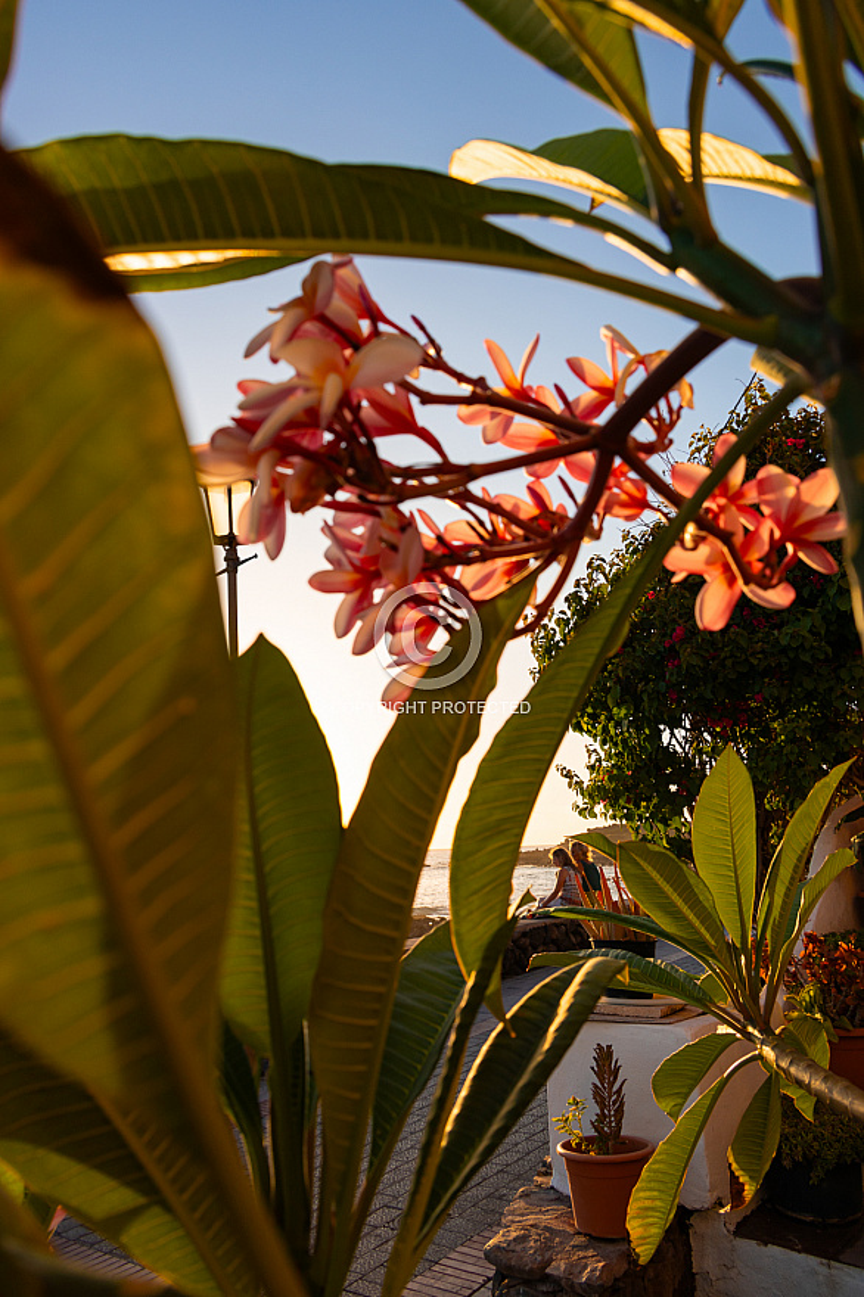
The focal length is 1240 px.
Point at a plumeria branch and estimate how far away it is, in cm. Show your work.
Position in the image: (502, 528)
Endpoints: (214, 435), (838, 523)
Span in the image = sqrt((838 - 214)^2 + (523 - 435)^2) = 630 px
Physical span ≈ 35.3 cm
Depth = focal length * physical span / span in the image = 1240 * 35.3 / 630 = 69.5 cm
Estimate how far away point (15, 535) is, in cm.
42.3
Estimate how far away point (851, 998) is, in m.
3.274
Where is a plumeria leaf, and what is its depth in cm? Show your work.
Position in the image: (389, 892)
Endpoints: (328, 1210), (513, 587)
Span in the image = sqrt((513 - 328)^2 + (1210 - 587)^2) = 650 px
Physical span ≈ 32.6 cm
Depth = focal length * physical span / span in the image = 1240 * 32.6 / 650 = 62.2 cm
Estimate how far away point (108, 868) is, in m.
0.445
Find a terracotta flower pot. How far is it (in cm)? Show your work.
Position in the image: (605, 1184)
Endpoints: (589, 1232), (625, 1135)
Span in the image = sqrt((625 - 589)^2 + (1232 - 1135)^2) = 103 px
Physical span ≈ 21.9 cm
Depth = focal length * physical span / span in the image = 1240 * 21.9 / 103 = 263.7 cm
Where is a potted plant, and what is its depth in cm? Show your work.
Position in the image: (602, 1153)
Endpoints: (602, 1045), (602, 1237)
Span in the image = 1237 - 1045 = 192 px
Physical span ≈ 40.6 cm
Depth = focal length * physical span / span in the image = 1240 * 40.6 / 192 = 262.2 cm
